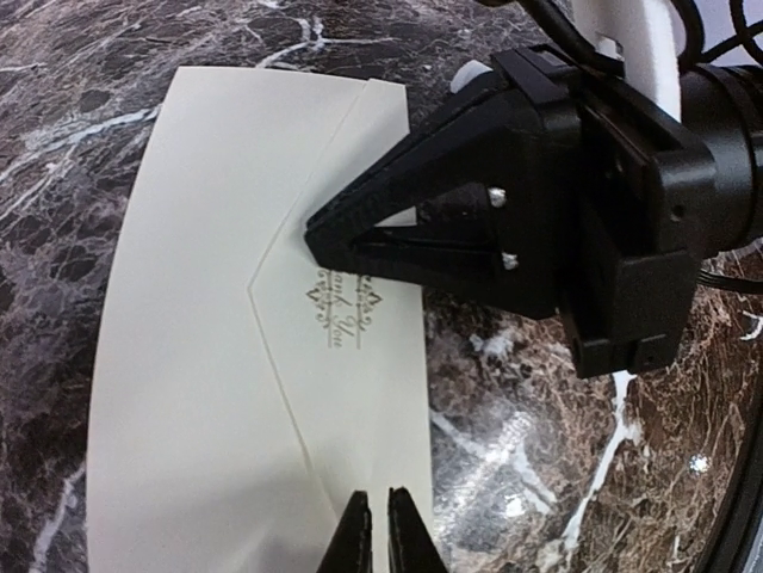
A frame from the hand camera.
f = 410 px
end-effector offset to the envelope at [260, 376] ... 1.4 in left, 0.5 in up, 1.4 in forward.
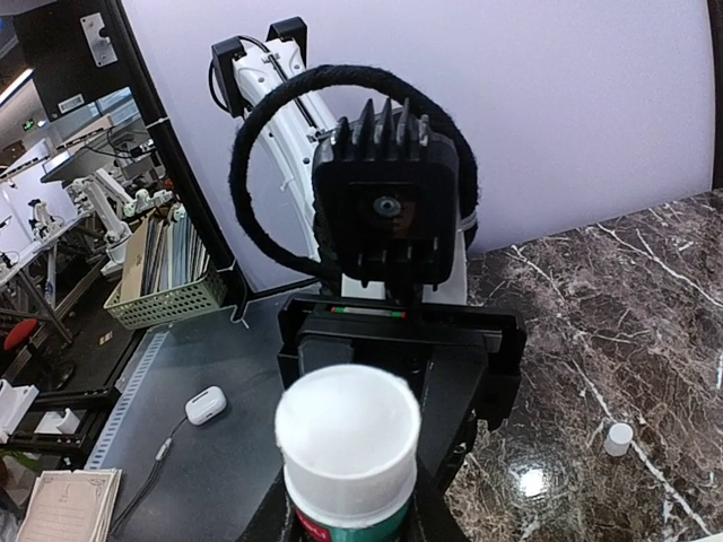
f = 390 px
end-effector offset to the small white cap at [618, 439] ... 9.1 in right, 6.2 in down, 4.4 in forward.
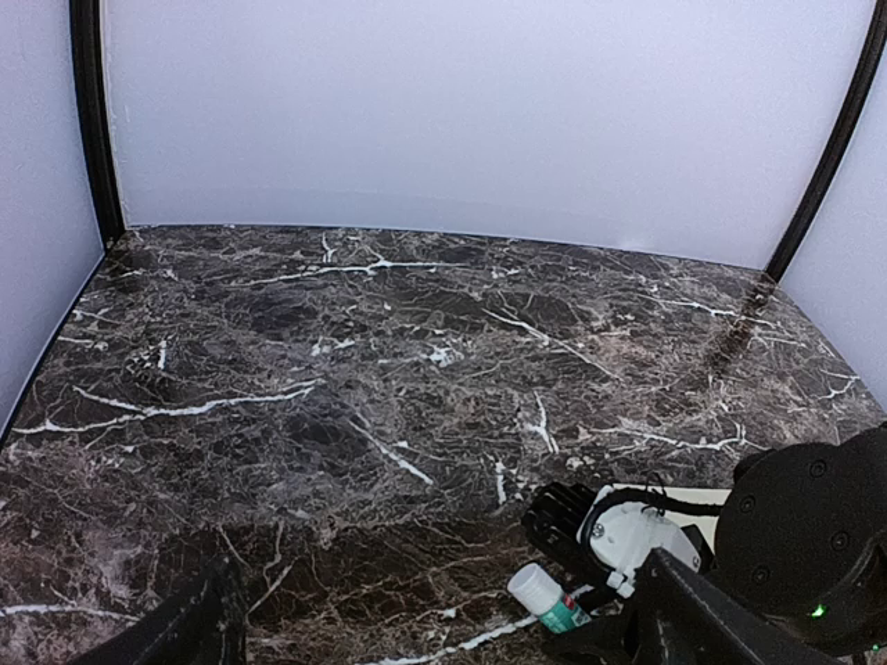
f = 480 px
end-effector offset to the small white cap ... 2.1 in right, 5.7 in down, 4.0 in forward.
